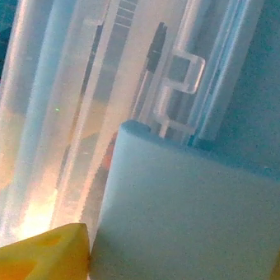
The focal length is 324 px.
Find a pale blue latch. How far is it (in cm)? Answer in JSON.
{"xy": [197, 225], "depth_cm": 7.7}
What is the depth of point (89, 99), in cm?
10.3
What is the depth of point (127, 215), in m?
0.081
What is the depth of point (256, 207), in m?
0.074
